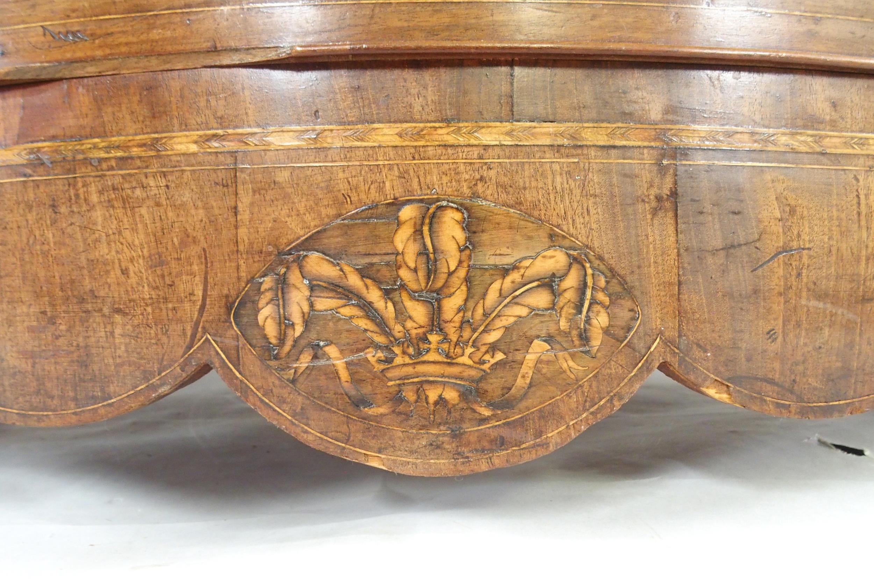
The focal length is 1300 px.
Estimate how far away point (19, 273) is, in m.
0.572
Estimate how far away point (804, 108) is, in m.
0.569
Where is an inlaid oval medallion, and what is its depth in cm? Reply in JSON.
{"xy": [432, 323], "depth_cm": 55.6}
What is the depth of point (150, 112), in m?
0.558
